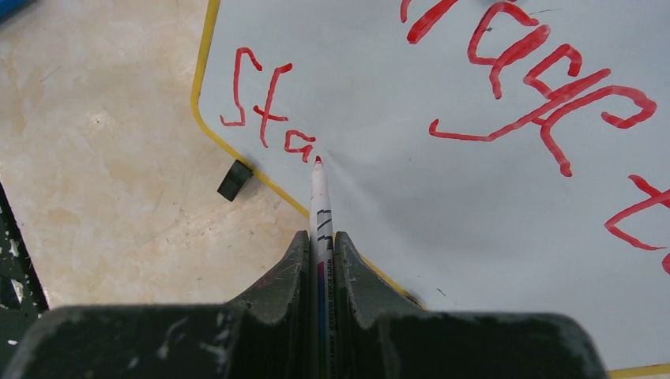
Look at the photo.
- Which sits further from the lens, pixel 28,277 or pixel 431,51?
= pixel 28,277
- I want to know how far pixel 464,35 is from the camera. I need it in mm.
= 128
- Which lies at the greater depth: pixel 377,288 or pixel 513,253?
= pixel 513,253
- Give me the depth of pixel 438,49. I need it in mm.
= 136
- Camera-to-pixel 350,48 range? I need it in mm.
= 152
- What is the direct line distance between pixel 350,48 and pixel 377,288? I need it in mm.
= 111
